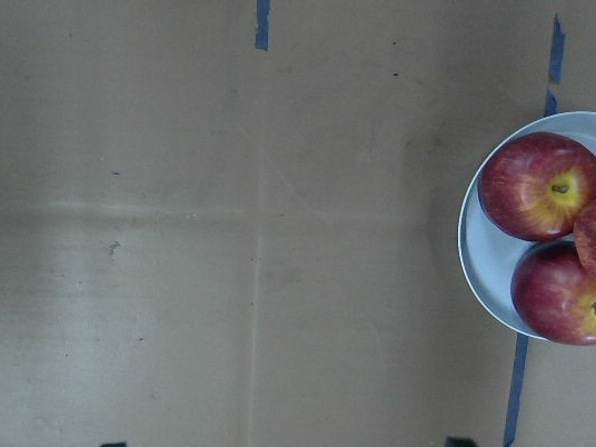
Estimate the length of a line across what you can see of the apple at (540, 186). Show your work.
True size ≈ 7.0 cm
Endpoints: (495, 152), (577, 214)
Size in the image = sqrt((577 - 495)^2 + (214 - 152)^2) = 103 px
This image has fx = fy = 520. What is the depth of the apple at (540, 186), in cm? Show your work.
Distance from the camera = focal length * true size / size in the image = 520 * 7.0 / 103 = 35.3 cm
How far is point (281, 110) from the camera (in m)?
0.41
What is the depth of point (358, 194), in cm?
42.5
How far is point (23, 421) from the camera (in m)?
0.46
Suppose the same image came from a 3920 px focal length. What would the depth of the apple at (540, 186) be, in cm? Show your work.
Distance from the camera = focal length * true size / size in the image = 3920 * 7.0 / 103 = 266.4 cm
